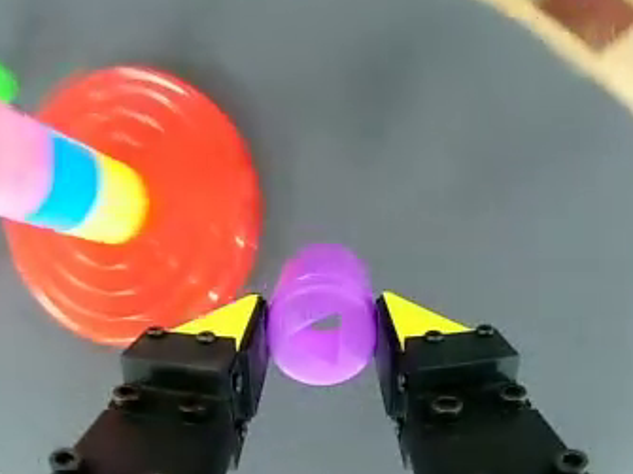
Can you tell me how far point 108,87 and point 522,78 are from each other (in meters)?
0.276

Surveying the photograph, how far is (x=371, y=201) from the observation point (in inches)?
9.27

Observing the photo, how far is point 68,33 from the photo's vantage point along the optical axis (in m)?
0.232

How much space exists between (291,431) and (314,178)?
0.159 meters

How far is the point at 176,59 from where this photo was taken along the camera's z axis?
0.234m

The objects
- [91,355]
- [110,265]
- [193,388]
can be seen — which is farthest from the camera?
[91,355]

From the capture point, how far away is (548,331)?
236 mm

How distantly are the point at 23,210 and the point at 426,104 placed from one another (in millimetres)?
229

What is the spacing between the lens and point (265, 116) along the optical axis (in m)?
0.235

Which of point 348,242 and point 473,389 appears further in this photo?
point 348,242

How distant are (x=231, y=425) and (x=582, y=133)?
0.290 m

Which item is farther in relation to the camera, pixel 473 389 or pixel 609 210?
pixel 609 210

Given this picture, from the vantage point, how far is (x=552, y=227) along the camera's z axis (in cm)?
23.8

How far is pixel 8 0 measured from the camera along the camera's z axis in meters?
0.231

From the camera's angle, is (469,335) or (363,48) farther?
(363,48)

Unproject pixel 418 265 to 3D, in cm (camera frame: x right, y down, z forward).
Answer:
(6.1, 1.8, 23.5)

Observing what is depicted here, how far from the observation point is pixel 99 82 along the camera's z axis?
0.674 ft

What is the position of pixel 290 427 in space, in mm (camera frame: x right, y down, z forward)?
(-17, 121, 231)

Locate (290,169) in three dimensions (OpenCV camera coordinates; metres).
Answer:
(-0.016, -0.040, 0.235)

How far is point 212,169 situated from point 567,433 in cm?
31.1

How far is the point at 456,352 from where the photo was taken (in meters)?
0.083

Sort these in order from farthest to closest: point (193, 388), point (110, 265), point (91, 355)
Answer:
point (91, 355), point (110, 265), point (193, 388)

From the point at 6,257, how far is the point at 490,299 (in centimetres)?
33.4
